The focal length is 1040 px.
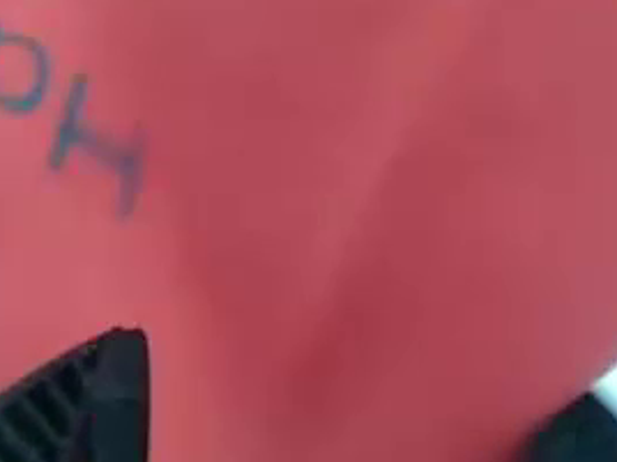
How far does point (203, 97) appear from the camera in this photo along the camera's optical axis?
0.481ft

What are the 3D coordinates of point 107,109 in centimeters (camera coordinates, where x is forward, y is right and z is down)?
(14.9, -2.9, -1.8)

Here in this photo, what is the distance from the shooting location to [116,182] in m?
0.152

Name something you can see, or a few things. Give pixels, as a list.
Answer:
- red shirt [394, 56]

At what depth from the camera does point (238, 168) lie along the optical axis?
148mm

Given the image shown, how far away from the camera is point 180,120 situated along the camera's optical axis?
5.82 inches

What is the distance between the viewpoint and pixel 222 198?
15.0 cm

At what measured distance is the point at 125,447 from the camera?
120 mm

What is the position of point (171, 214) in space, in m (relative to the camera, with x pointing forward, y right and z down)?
(0.152, -0.020, -0.002)

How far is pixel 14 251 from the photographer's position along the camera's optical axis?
0.162 meters

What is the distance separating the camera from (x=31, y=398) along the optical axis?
0.375 ft
